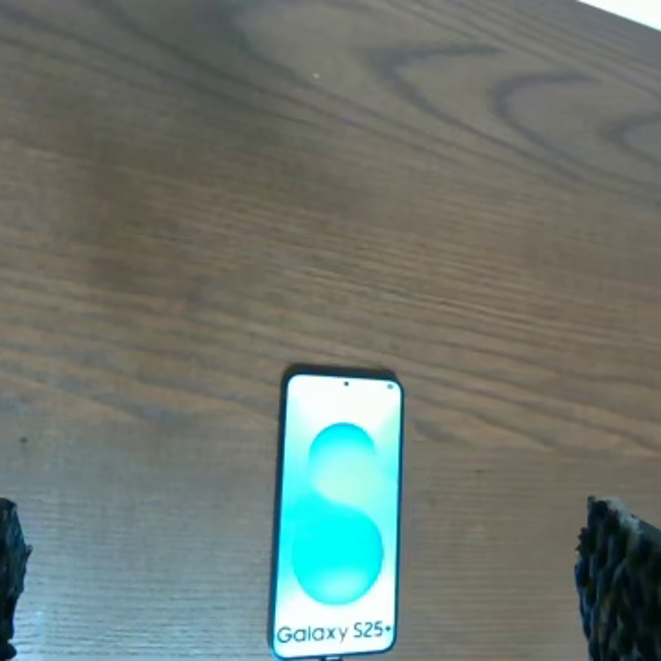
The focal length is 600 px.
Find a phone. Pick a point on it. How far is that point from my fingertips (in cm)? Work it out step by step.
Where the fingertips would meet: at (307, 541), depth ≈ 9.5 cm
Phone: at (342, 404), depth ≈ 35.0 cm
Ahead = object depth − fingertip depth = 35.0 − 9.5 = 25.5 cm
Right of the fingertips ≈ 1.8 cm
Down from the fingertips ≈ 1.0 cm
Total distance = √(ahead² + right² + down²) = √(25.5² + 1.8² + 1.0²) = 25.6 cm
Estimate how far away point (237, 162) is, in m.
0.356
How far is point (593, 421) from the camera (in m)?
0.419
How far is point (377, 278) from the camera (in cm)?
37.7
